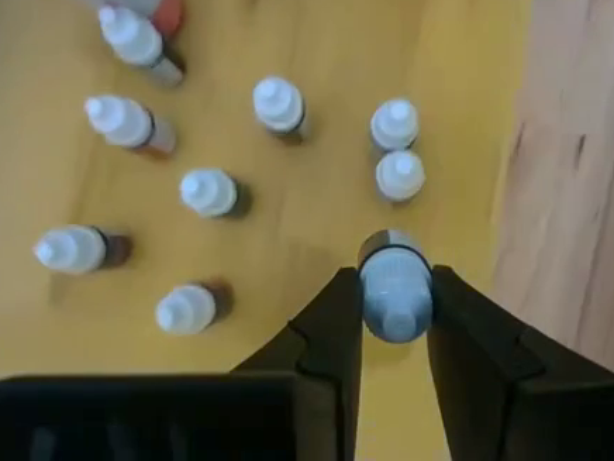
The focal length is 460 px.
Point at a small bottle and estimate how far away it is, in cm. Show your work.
Pixel: (126, 123)
Opposite edges: (123, 146), (137, 103)
Apparent size = sqrt((137 - 123)**2 + (146 - 103)**2) = 45 px
Actual size ~ 1.7 cm
Distance = focal length * actual size / apparent size = 460 * 1.7 / 45 = 17.4 cm
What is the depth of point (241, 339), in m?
0.197
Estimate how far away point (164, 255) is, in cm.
20.1
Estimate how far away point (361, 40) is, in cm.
20.6
